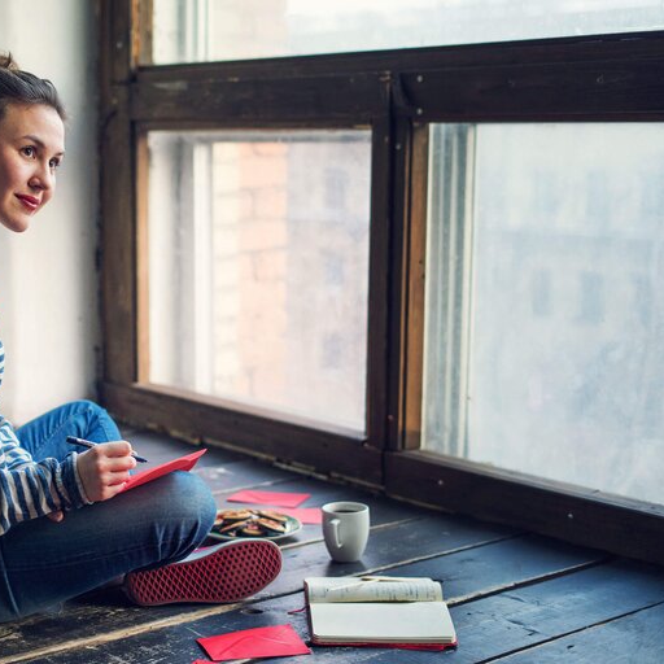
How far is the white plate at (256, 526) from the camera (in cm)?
255.9
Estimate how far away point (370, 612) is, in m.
2.13
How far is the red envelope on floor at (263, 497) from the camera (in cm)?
289.5
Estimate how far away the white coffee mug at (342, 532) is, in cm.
241.6
